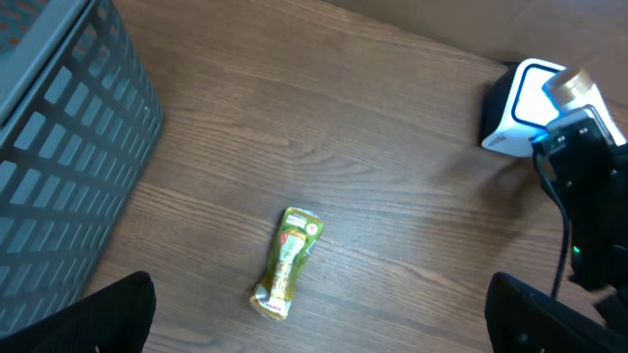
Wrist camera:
Judging by eye, the grey slatted basket @ [81, 121] is 25.6 centimeters from the camera.
Judging by eye, the green packet @ [299, 230] is 39.9 centimeters from the camera.
For the green packet @ [299, 230], the width is 4.6 centimeters.
